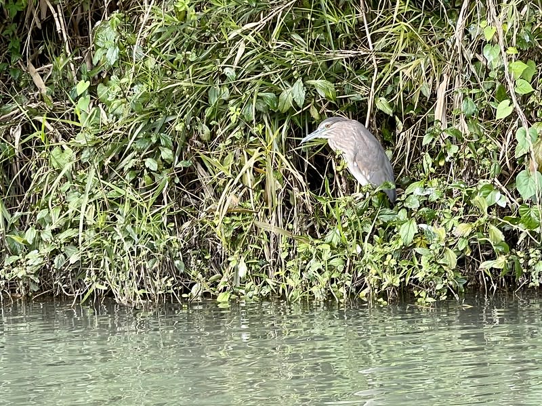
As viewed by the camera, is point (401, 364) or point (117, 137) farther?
point (117, 137)

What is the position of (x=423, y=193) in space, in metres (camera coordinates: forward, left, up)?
(8.83, -0.74, 0.04)

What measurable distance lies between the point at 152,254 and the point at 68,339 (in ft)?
6.63

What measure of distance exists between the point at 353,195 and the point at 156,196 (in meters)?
1.04

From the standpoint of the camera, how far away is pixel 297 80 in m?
9.49

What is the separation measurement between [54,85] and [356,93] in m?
2.26

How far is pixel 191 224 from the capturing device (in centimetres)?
947

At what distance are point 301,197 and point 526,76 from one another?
4.27ft

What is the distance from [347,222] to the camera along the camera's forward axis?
29.3ft

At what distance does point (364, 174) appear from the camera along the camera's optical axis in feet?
29.6

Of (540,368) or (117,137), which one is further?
(117,137)

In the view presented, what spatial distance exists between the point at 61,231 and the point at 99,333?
8.18ft

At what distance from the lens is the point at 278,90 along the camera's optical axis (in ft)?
31.5

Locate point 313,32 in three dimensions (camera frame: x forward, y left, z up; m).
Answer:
(9.95, -0.23, 0.93)

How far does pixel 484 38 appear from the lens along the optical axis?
30.5ft

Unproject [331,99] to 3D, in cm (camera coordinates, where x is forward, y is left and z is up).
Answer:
(935, -31, 53)

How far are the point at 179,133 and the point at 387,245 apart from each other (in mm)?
1522

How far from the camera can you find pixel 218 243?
9398 millimetres

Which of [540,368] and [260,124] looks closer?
[540,368]

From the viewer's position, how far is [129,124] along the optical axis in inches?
382

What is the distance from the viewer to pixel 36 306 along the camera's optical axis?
9312 millimetres
